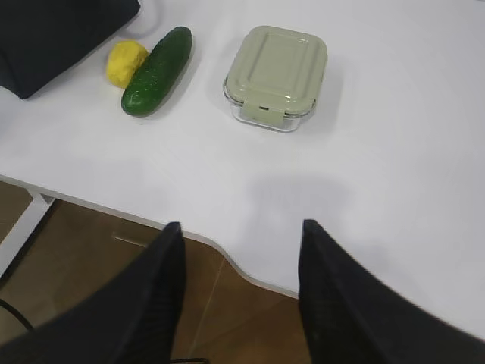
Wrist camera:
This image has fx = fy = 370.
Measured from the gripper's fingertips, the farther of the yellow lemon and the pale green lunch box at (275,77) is the yellow lemon.
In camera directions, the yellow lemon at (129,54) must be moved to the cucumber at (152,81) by 34 millimetres to the right, 37 millimetres down and 20 millimetres back.
